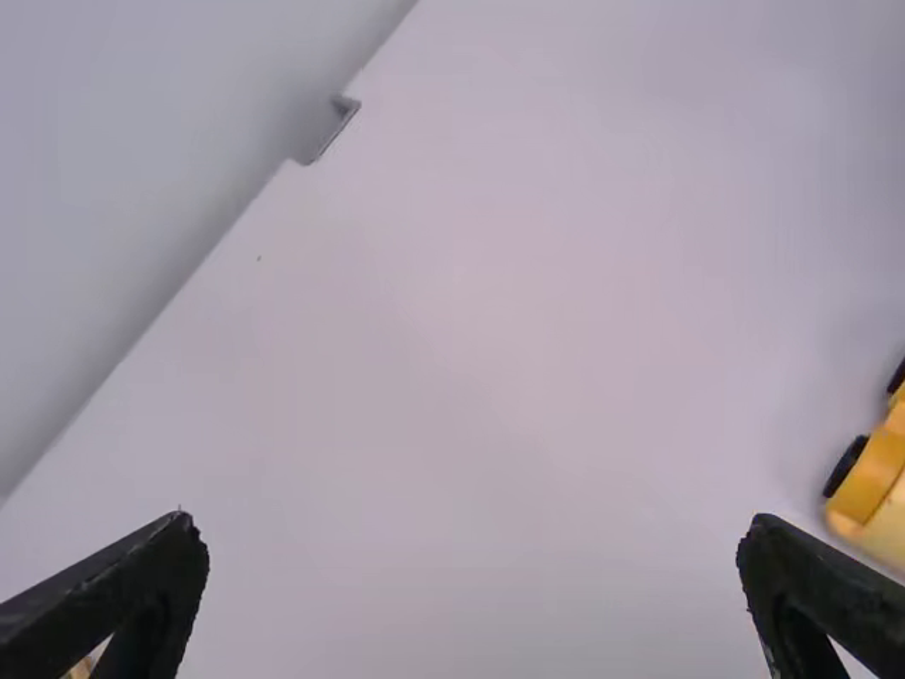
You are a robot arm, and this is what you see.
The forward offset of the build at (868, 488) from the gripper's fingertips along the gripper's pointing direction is 0.074 m.
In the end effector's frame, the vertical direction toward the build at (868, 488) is down.
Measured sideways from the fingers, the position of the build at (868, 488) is 0.136 m right.
